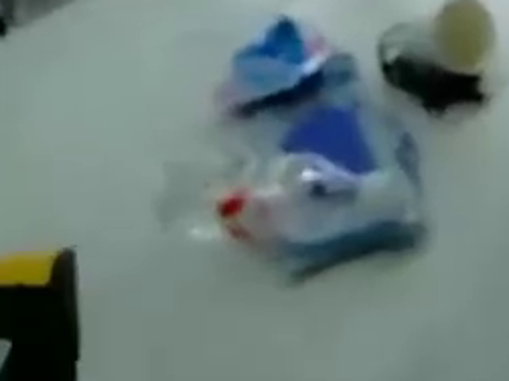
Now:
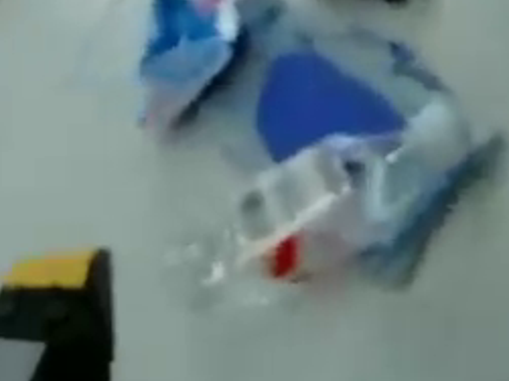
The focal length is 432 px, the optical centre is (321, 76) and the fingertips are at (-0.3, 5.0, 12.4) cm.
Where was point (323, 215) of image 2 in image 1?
[271, 198]
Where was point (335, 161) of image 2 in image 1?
[304, 171]
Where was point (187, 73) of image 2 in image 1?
[263, 79]
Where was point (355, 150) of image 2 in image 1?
[320, 172]
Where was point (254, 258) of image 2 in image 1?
[214, 197]
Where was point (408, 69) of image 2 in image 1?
[403, 157]
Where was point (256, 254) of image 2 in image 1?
[217, 195]
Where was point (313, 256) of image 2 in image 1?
[250, 219]
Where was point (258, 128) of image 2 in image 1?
[284, 142]
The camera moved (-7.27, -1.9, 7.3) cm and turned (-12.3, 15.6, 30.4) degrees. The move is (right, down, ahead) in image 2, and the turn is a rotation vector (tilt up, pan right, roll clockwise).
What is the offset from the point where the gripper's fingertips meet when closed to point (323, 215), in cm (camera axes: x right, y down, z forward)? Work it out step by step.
Match in image 1: (271, 198)
Lens distortion: small
Without the rotation = (271, 198) rotated by (12.3, -15.6, -30.4) degrees = (202, 149)
Disparity in x = 202 - 323 = -121 px
Pixels from centre = 202 - 321 = -119 px
Depth = (focal length · move right - pixels from centre · move ahead) / disparity = (432 · (-7.27) - (-119) · 7.3) / (-121) = (-3140.64 - (-868.7)) / (-121) = -2271.94 / (-121) = 18.8 cm
Right of the camera ≈ 0.0 cm
Down from the camera ≈ 6.3 cm
From the fingertips = (right, down, depth) - fingertips = (0.0, 6.3, 18.8) - (-0.3, 5.0, 12.4) = (0.3, 1.3, 6.4) cm
Between the fingers? no
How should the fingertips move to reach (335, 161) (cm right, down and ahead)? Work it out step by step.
Match in image 1: (304, 171)
Lens distortion: small
Without the rotation = (304, 171) rotated by (12.3, -15.6, -30.4) degrees = (217, 109)
Disparity in x = 217 - 335 = -118 px
Pixels from centre = 217 - 321 = -104 px
Depth = (focal length · move right - pixels from centre · move ahead) / disparity = (432 · (-7.27) - (-104) · 7.3) / (-118) = (-3140.64 - (-759.2)) / (-118) = -2381.44 / (-118) = 20.2 cm
Right of the camera = (x - centre x) · depth / focal length = (335 - 321) · 20.2 / 432 = 0.7 cm
Down from the camera = (y - centre y) · depth / focal length = (161 - 76) · 20.2 / 432 = 4.0 cm
From the fingertips = (right, down, depth) - fingertips = (0.7, 4.0, 20.2) - (-0.3, 5.0, 12.4) = (1.0, -1.0, 7.8) cm
Between the fingers? no
